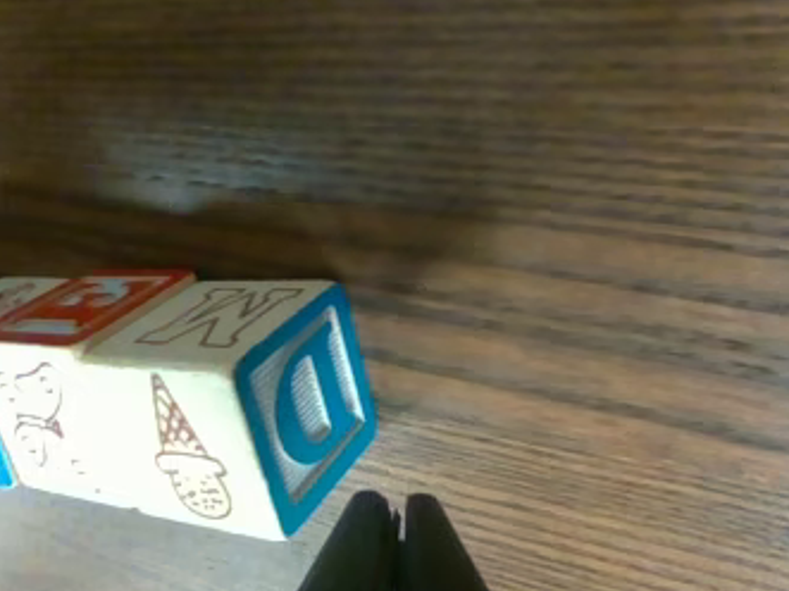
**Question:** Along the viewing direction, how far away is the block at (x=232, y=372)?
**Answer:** Depth: 10.3 centimeters.

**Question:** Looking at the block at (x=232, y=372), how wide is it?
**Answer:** Probably around 3.7 centimeters.

